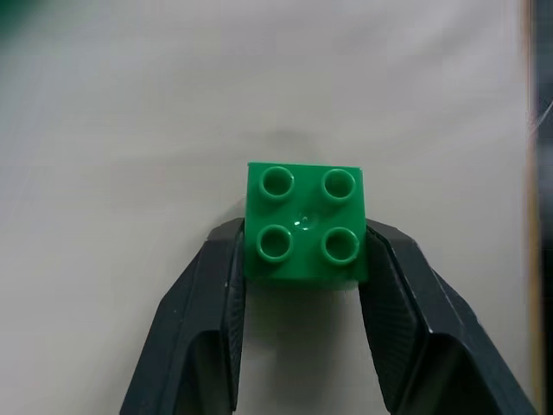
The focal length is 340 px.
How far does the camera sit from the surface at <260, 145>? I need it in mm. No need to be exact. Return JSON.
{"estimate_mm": 123}

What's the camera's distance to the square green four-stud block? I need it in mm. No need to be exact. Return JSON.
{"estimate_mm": 89}

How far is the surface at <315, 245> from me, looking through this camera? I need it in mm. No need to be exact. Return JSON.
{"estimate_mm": 88}

